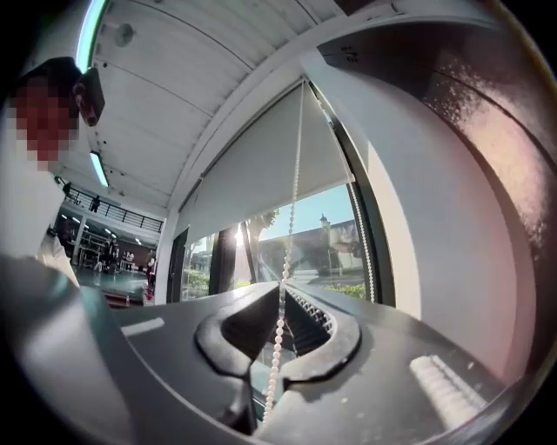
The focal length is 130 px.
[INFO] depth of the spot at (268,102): 0.770 meters.
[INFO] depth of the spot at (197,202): 1.306 meters.
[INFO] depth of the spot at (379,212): 0.289 meters.
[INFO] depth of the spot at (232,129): 0.984 meters.
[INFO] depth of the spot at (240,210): 0.624 meters.
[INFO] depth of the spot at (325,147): 0.415 meters.
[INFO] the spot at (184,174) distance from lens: 1.584 meters.
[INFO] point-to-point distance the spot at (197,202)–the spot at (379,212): 1.584 meters.
